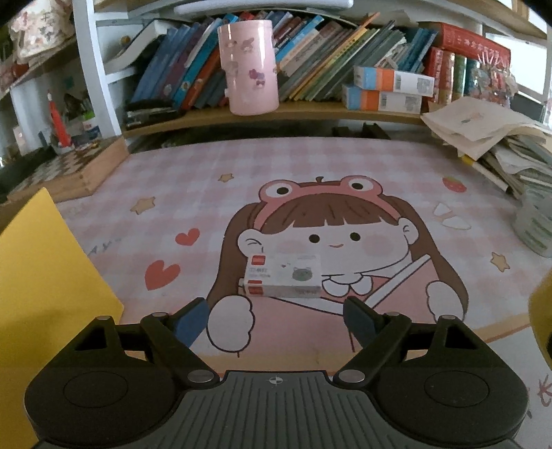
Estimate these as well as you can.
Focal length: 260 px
**Planning a pinch grasp: is the box near x=271, y=275 narrower than the 0.02 m finger gap?
A. Yes B. No**
B.

**how long is the thing, the box near x=271, y=275
A. 0.054 m B. 0.089 m C. 0.239 m D. 0.146 m**
A.

**What's the depth of the box near x=271, y=275 in this frame?
A. 0.043 m B. 0.180 m C. 0.368 m D. 0.088 m**
B.

